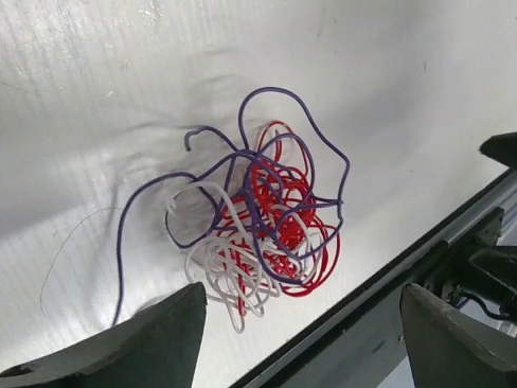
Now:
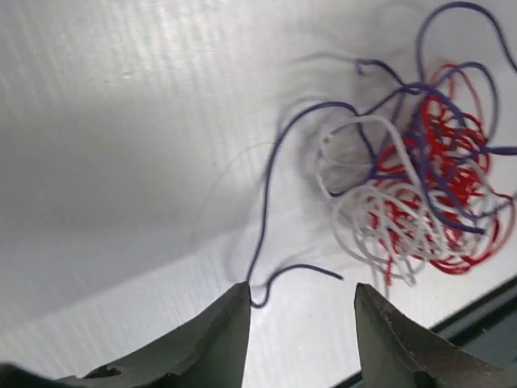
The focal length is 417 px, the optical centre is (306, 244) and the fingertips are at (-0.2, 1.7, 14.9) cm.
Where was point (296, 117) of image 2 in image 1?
[138, 189]
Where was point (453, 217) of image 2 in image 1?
[285, 258]
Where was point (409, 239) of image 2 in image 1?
[253, 277]
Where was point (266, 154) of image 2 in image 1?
[107, 218]
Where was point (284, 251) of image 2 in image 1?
[145, 292]
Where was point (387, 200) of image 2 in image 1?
[230, 248]
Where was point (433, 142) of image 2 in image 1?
[261, 199]
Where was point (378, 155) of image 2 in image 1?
[221, 207]
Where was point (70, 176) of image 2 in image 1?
out of view
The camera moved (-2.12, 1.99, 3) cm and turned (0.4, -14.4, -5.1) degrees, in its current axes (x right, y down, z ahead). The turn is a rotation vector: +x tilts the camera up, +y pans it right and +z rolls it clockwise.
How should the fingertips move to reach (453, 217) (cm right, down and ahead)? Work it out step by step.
Same point in image 1: (285, 258)
Lens distortion: small
Without the rotation = (285, 258) rotated by (-0.4, 14.4, 5.1) degrees = (390, 264)
Disparity in x = 390 - 453 = -63 px
Pixels from centre = 390 - 306 = 84 px
Depth = (focal length × move right - pixels from centre × move ahead) / disparity = (417 × (-2.12) - 84 × 3) / (-63) = (-884.04 - 252) / (-63) = -1136.04 / (-63) = 18.0 cm
Right of the camera = (x - centre x) × depth / focal length = (453 - 306) × 18.0 / 417 = 6.3 cm
Down from the camera = (y - centre y) × depth / focal length = (217 - 244) × 18.0 / 417 = -1.2 cm
Offset = (right, down, depth) - fingertips = (6.3, -1.2, 18.0) - (-0.2, 1.7, 14.9) = (6.5, -2.9, 3.1) cm
If I closed now, would that point be between the fingertips? no
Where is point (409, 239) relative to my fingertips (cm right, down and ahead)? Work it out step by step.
Same point in image 1: (253, 277)
Lens distortion: small
Without the rotation = (253, 277) rotated by (-0.4, 14.4, 5.1) degrees = (355, 280)
Disparity in x = 355 - 409 = -54 px
Pixels from centre = 355 - 306 = 49 px
Depth = (focal length × move right - pixels from centre × move ahead) / disparity = (417 × (-2.12) - 49 × 3) / (-54) = (-884.04 - 147) / (-54) = -1031.04 / (-54) = 19.1 cm
Right of the camera = (x - centre x) × depth / focal length = (409 - 306) × 19.1 / 417 = 4.7 cm
Down from the camera = (y - centre y) × depth / focal length = (239 - 244) × 19.1 / 417 = -0.2 cm
Offset = (right, down, depth) - fingertips = (4.7, -0.2, 19.1) - (-0.2, 1.7, 14.9) = (4.9, -1.9, 4.2) cm
If I closed now, would that point be between the fingertips? no
